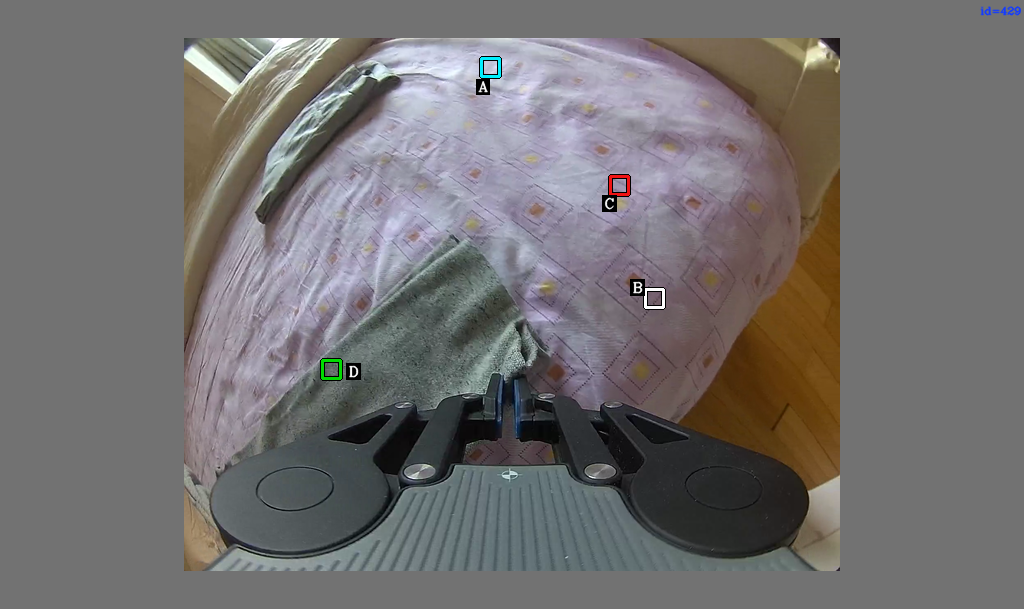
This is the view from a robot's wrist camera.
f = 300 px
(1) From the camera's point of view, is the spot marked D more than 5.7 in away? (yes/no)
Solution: Yes
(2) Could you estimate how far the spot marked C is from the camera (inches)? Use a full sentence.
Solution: Seen from the camera, the spot marked C lies at a depth of 8.1 in.
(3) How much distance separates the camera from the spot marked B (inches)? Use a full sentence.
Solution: Looking through the camera, the spot marked B is about 7.3 in away.
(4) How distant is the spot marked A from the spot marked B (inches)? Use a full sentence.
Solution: The straight-line distance between the spot marked B and the spot marked A is 13.8 in.
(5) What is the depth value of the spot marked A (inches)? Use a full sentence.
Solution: From the lens, the spot marked A is about 11.9 in away.
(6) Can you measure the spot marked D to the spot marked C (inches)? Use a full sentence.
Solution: The segment joining the spot marked D and the spot marked C has a length of 10.8 in.
